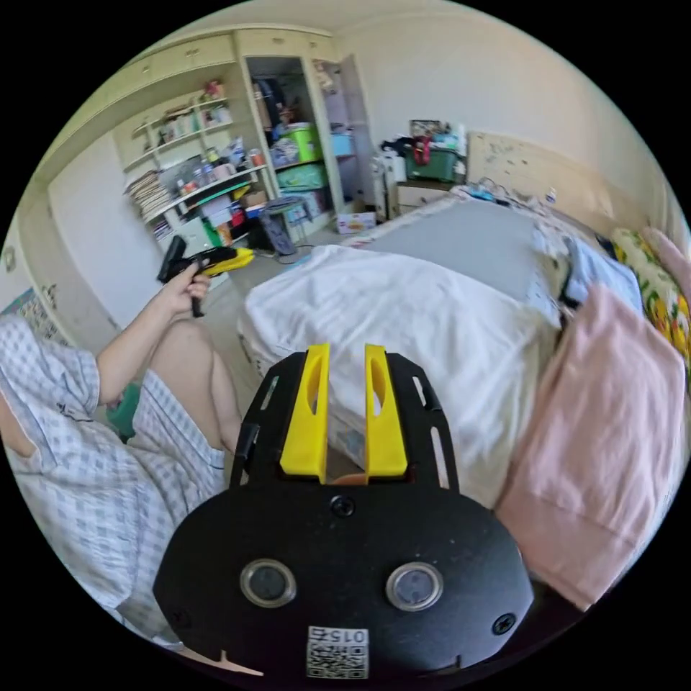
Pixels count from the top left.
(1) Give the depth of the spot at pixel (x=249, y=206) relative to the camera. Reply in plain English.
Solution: 2.16 metres from the camera.
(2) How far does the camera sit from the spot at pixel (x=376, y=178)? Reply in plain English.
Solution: It's about 2.21 metres away.
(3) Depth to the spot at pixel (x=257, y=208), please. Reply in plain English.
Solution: The camera is 2.19 metres from the spot at pixel (x=257, y=208).
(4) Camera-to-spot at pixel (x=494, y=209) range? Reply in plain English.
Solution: Its depth is about 1.18 metres.
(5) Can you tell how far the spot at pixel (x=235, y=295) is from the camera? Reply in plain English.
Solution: About 2.07 metres from the camera.
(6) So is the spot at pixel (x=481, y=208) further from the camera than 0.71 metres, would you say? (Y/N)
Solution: Y
